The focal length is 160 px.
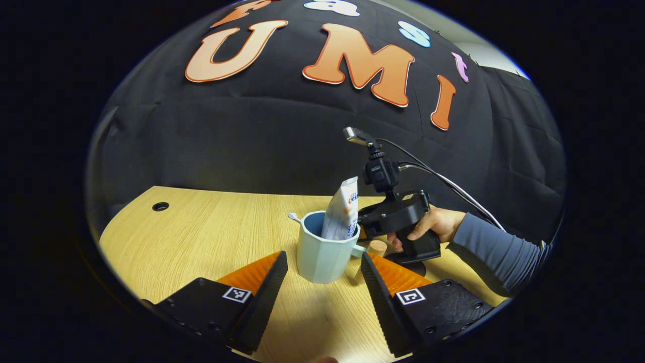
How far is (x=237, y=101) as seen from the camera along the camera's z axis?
1.099ft

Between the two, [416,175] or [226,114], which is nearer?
[226,114]

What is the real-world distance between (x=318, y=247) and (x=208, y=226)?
10.63 inches

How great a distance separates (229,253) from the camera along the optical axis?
0.231 m

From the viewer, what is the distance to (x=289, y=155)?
455 millimetres

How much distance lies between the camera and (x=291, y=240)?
0.312 meters

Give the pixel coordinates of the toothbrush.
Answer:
(294, 217)

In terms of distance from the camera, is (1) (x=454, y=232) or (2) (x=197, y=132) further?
(2) (x=197, y=132)

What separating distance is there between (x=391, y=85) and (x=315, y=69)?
0.856 feet

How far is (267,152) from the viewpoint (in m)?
0.434

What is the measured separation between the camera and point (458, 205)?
895 millimetres

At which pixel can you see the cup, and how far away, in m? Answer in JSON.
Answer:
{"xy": [322, 252], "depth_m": 0.179}

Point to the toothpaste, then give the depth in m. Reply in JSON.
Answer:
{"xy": [342, 212], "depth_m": 0.181}

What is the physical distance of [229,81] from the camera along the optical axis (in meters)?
0.295

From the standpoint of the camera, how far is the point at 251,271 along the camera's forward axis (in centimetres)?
10.0

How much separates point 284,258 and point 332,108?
0.437 m

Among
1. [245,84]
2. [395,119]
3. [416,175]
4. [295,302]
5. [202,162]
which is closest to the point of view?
[295,302]

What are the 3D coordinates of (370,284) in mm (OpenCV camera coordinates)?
(38, 89, 103)

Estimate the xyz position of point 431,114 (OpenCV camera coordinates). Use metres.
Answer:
(0.451, -0.337, 0.497)

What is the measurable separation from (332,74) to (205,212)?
0.546 m
